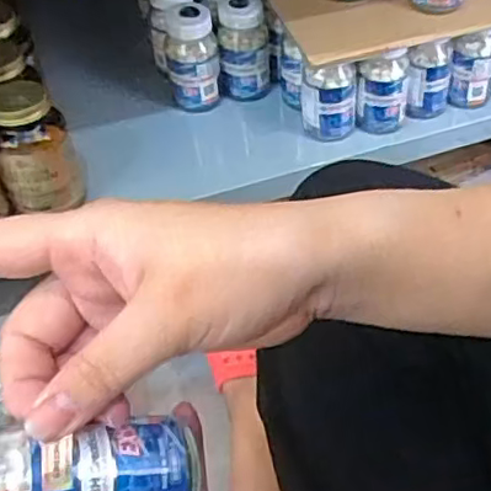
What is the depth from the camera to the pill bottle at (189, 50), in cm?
68.9
